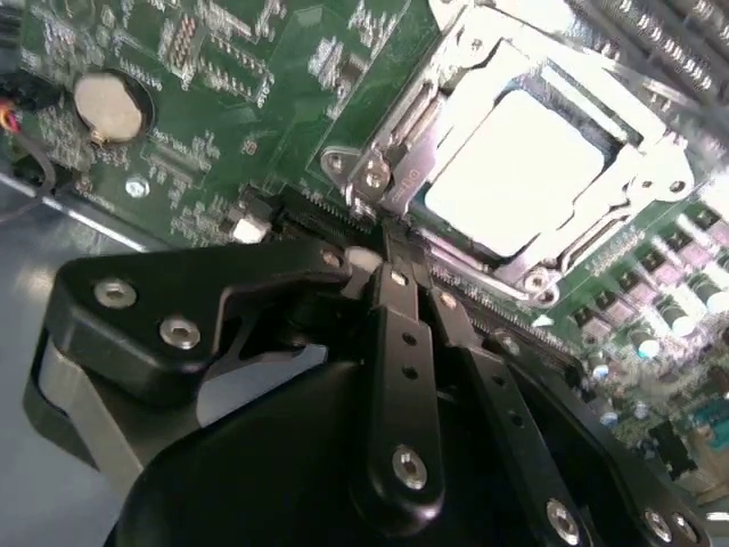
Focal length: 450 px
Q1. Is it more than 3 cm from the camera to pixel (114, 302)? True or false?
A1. True.

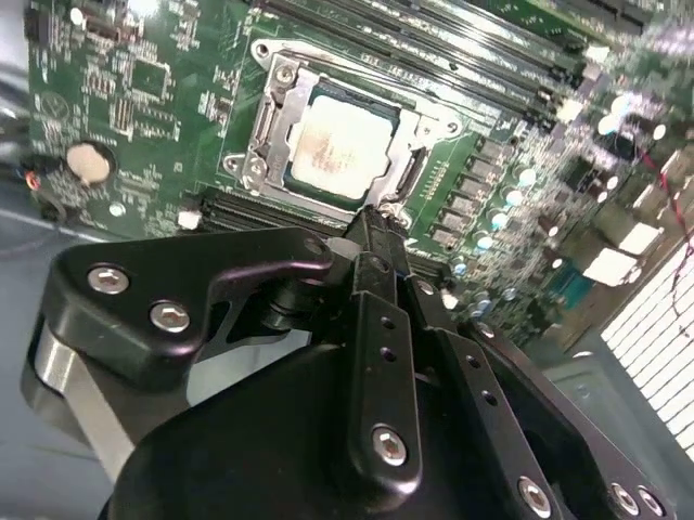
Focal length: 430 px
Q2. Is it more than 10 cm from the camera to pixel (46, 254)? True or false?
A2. True.

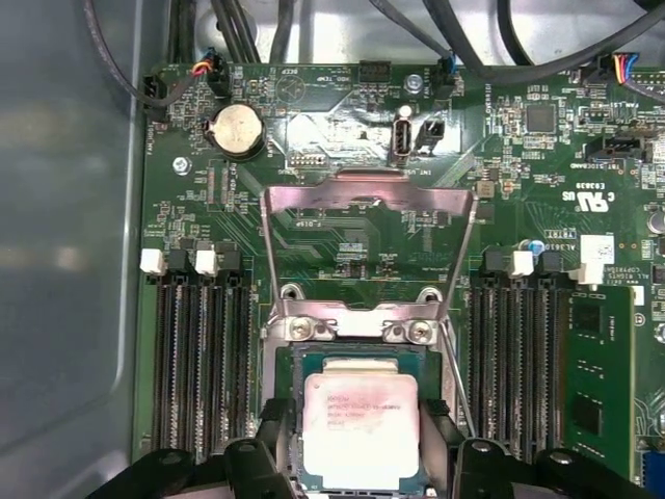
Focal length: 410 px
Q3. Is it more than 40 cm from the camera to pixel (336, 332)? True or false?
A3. False.

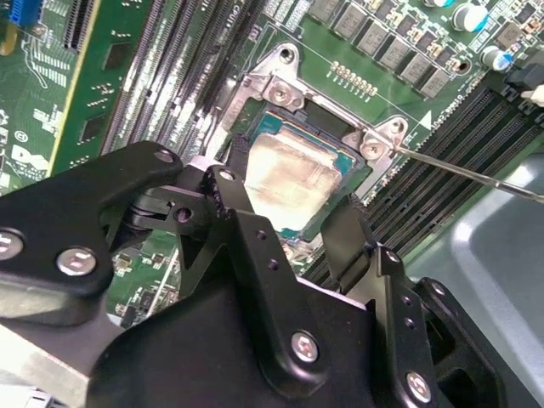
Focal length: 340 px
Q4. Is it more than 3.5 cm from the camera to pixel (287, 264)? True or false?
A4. True.

